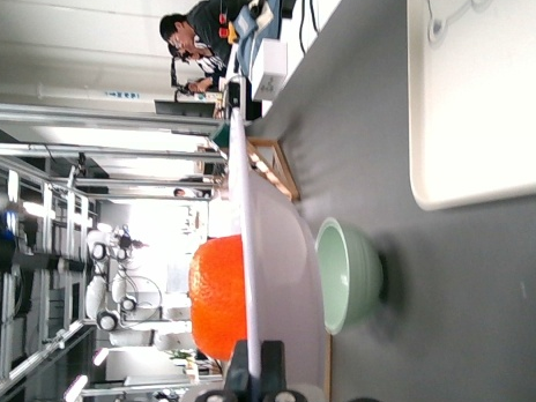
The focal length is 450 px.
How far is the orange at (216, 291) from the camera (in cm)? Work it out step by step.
True size ≈ 5.7 cm
Endpoints: (214, 239), (220, 360)
Size in pixels = √((220 − 214)² + (360 − 239)²) = 121 px
Distance = focal length × true size ÷ size in pixels = 450 × 5.7 ÷ 121 = 21.2 cm
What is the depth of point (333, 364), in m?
0.697
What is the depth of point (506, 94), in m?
0.329
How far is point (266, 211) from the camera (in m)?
0.179
